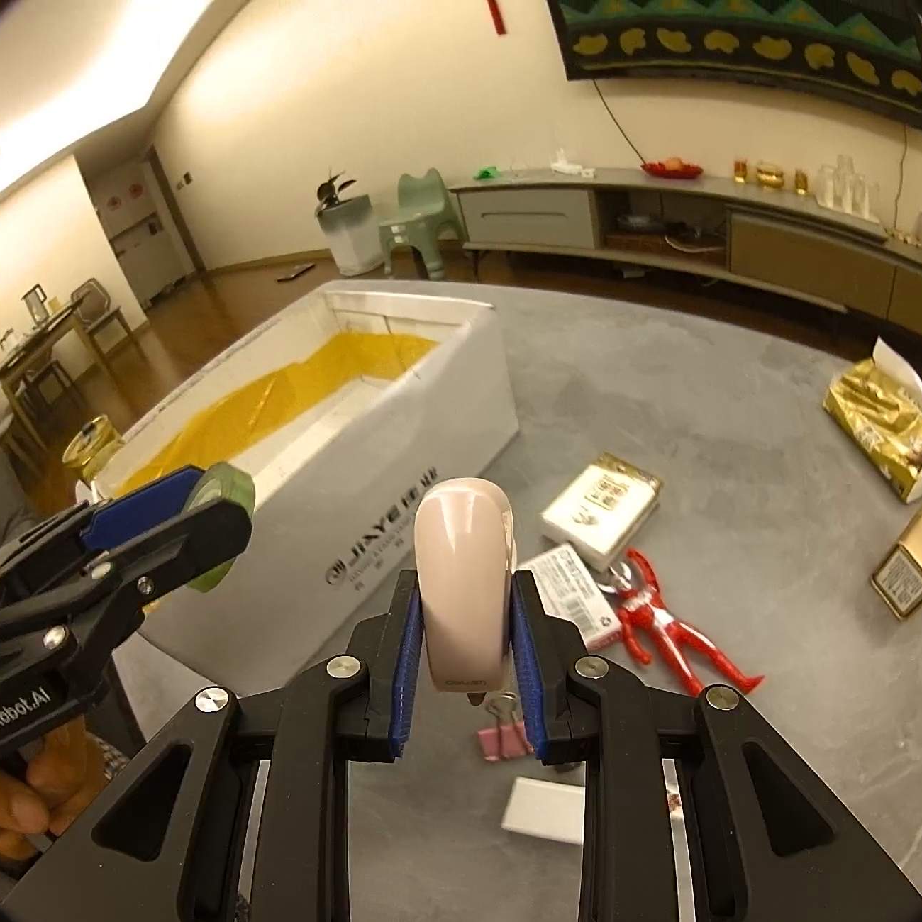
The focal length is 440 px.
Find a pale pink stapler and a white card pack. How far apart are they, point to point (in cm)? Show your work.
Pale pink stapler: pixel (464, 589), depth: about 10.5 cm
White card pack: pixel (574, 589), depth: about 24.6 cm
Gap in the image plane: about 7.8 cm
Depth gap = 24.6 - 10.5 = 14.1 cm
Straight-line distance = sqrt(gap in the image plane^2 + depth gap^2) = sqrt(7.8^2 + 14.1^2) = 16.1 cm
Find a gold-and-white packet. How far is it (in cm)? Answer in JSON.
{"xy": [602, 504], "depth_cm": 27.0}
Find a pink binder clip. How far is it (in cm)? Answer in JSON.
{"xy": [506, 738], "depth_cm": 19.7}
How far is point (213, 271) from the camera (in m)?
4.335
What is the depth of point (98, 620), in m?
0.073
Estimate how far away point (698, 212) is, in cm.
128.0
